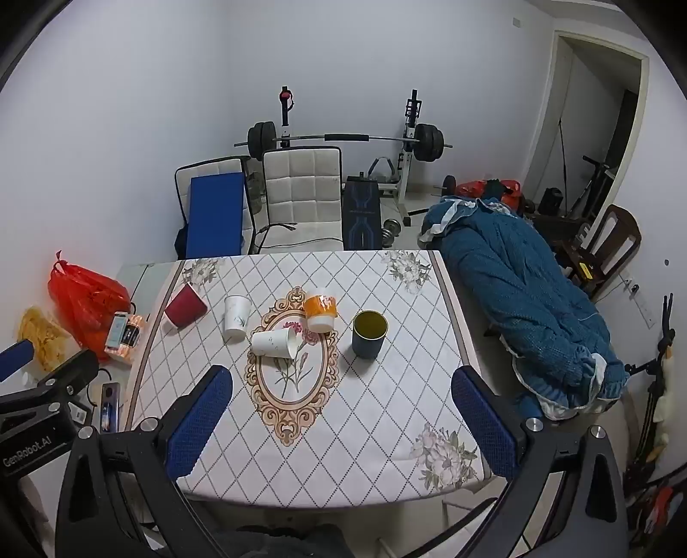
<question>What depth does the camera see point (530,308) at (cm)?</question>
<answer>108.0</answer>
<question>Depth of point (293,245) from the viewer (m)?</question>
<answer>1.316</answer>
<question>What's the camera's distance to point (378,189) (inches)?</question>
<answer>85.1</answer>
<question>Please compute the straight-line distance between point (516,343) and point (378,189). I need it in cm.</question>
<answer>166.1</answer>
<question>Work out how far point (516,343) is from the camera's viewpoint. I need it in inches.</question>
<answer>41.7</answer>
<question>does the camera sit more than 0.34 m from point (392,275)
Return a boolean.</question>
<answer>True</answer>
